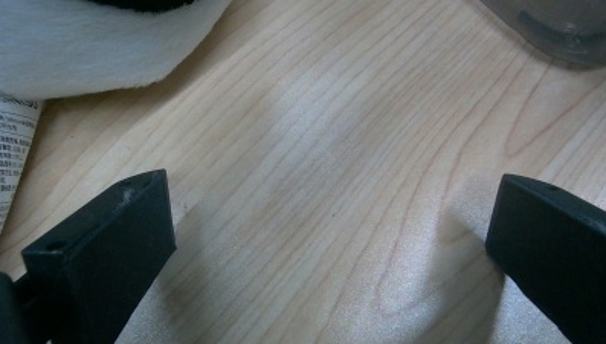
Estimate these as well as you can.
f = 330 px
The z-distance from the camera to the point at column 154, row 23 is 8.2 centimetres.
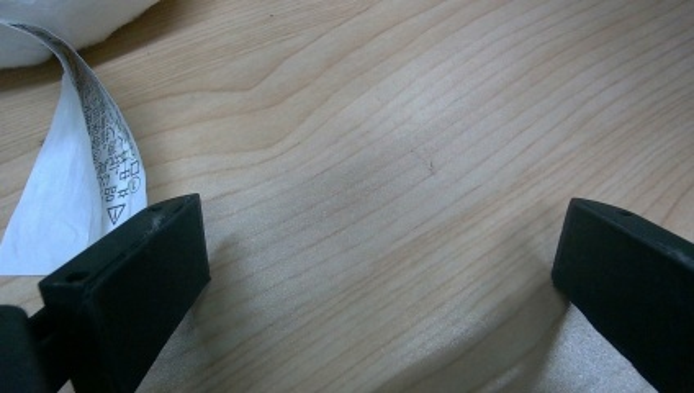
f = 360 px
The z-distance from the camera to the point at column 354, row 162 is 11.1 centimetres.
